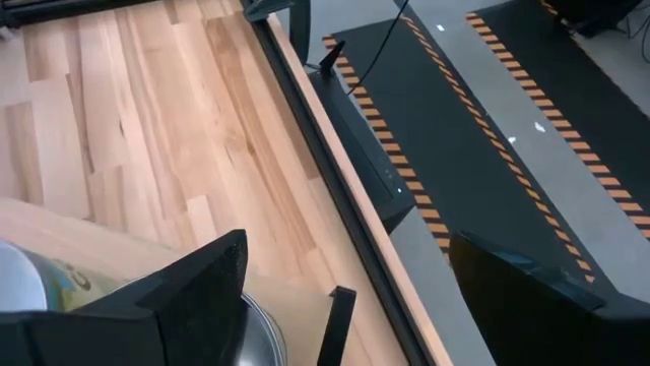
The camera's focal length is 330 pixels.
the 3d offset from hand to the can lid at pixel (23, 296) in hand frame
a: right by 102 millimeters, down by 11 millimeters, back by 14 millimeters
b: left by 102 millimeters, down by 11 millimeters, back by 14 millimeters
b: left by 102 millimeters, down by 11 millimeters, back by 14 millimeters
